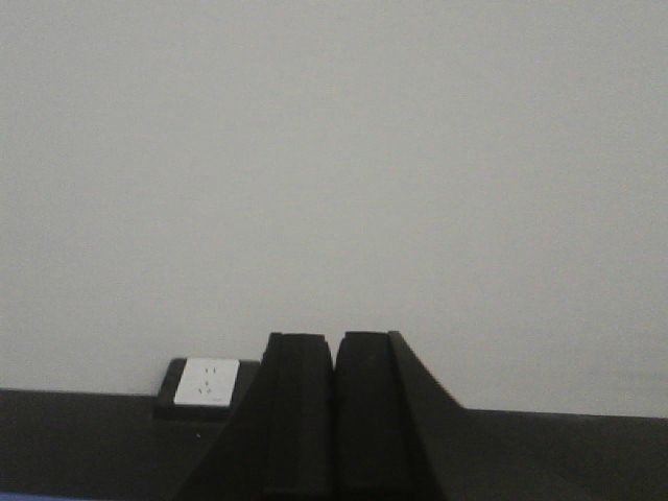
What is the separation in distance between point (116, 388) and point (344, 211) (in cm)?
49.7

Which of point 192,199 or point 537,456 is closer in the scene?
point 537,456

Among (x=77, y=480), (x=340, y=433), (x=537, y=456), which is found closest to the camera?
(x=340, y=433)

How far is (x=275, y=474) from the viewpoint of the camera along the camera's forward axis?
0.075 metres

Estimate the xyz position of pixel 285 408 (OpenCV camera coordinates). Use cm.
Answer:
(-0.8, 3.1, 9.0)

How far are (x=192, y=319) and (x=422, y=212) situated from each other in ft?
1.405

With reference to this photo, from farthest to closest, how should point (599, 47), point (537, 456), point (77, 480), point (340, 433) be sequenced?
point (599, 47)
point (537, 456)
point (77, 480)
point (340, 433)

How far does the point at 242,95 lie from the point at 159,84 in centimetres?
13.9

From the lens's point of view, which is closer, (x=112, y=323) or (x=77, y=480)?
(x=77, y=480)

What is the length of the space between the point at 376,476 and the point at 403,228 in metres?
0.789

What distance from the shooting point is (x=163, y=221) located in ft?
2.849

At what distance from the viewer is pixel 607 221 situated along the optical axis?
84.4 cm

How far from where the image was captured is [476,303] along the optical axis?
2.828 feet

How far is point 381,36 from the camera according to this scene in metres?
0.833

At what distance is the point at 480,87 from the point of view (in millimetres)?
834

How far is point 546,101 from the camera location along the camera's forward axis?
0.834 meters

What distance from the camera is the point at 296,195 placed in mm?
859

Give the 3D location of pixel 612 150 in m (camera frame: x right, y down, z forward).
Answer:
(0.447, -0.134, 0.836)

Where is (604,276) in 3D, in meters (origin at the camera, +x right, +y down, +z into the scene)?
(0.443, 0.070, 0.851)

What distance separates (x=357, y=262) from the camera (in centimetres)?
86.3

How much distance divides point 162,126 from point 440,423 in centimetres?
85.7

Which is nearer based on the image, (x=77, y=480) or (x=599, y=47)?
(x=77, y=480)

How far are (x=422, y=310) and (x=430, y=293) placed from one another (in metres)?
0.032
